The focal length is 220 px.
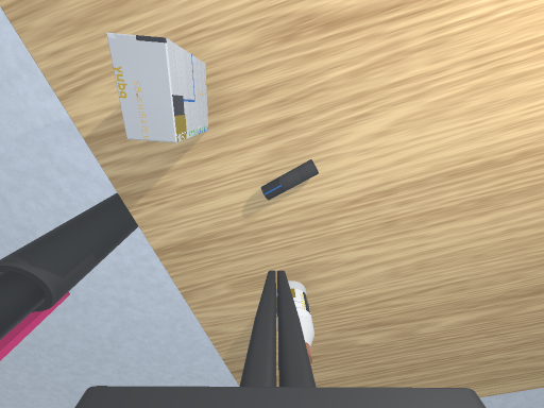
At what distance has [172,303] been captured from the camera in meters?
1.632

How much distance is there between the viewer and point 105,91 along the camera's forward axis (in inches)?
8.61

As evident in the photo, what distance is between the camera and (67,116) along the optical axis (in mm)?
1099

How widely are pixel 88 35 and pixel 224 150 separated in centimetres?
15.4

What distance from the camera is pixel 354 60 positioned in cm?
21.0

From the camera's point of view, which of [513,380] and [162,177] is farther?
[513,380]

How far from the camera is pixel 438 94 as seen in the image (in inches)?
8.78

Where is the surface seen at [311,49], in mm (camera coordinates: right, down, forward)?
(37, -145, 206)

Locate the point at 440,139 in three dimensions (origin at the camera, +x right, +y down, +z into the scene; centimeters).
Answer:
(18.5, -7.1, 24.2)

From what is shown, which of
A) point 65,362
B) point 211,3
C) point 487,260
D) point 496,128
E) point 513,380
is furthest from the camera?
point 65,362

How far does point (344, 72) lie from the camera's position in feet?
0.703

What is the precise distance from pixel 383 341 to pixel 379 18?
455 millimetres

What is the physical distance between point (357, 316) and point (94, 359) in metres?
2.552

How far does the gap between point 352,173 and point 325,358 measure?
34.6cm

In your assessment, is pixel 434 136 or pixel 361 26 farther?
pixel 434 136

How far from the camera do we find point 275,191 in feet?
0.803

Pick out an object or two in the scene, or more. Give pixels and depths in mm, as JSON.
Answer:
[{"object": "box", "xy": [158, 88], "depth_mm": 140}, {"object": "battery", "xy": [289, 180], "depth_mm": 240}]

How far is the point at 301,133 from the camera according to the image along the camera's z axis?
237mm
